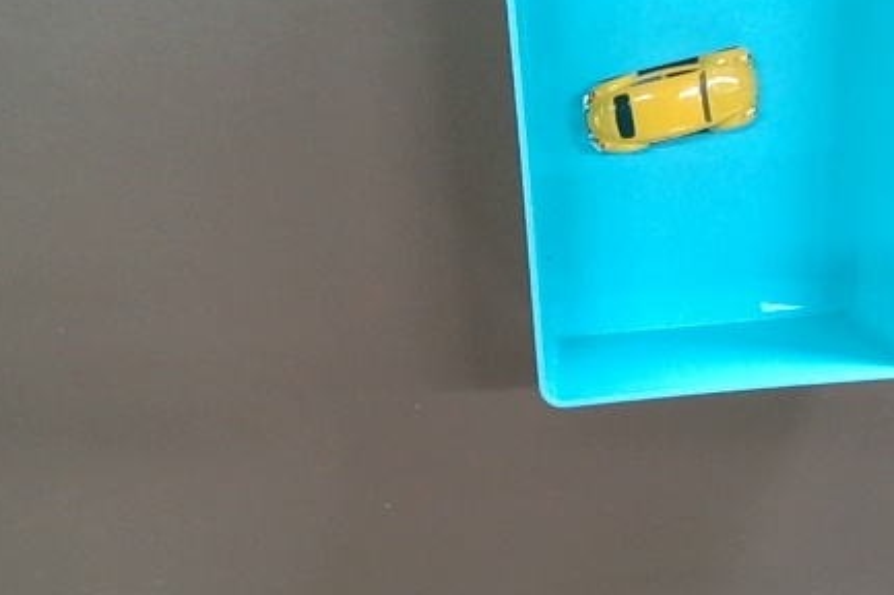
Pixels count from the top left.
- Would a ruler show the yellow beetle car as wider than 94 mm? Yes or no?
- No.
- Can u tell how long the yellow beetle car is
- About 105 mm.
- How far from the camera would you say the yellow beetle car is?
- About 483 mm.
